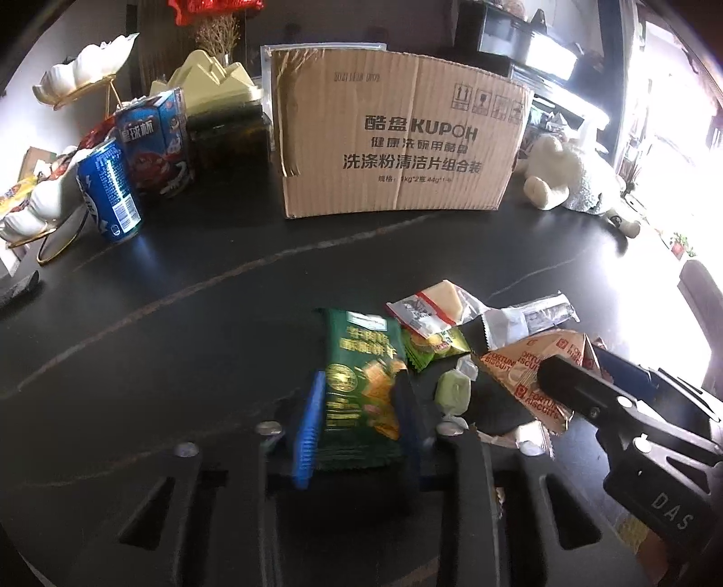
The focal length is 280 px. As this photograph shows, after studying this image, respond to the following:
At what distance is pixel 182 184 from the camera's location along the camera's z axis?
0.904 feet

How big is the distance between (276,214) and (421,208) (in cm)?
14.1

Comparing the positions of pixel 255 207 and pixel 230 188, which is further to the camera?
pixel 230 188

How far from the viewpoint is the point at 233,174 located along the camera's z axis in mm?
299

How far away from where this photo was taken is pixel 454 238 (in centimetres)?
24.3

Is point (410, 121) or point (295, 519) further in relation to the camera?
point (410, 121)

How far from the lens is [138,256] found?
8.14 inches

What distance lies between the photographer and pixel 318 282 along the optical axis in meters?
0.198

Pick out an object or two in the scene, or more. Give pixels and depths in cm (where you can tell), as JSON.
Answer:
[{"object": "blue carton", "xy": [156, 140], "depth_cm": 21.0}, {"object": "green biscuit packet", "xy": [364, 361], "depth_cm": 13.3}, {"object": "blue can", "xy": [109, 192]}, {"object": "cardboard box", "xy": [398, 145], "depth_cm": 19.8}]

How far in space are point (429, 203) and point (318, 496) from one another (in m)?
0.255

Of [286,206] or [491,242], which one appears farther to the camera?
[491,242]

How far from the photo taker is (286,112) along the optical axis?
6.20 inches

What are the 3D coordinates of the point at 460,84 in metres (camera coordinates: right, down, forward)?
(0.082, -0.177, 0.157)

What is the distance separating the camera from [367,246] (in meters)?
0.226

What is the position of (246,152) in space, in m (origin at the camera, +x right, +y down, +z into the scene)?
(-0.138, -0.191, 0.285)

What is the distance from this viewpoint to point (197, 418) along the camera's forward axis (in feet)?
0.427

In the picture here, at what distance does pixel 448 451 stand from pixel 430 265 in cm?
16.5

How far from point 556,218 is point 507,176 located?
0.457 feet
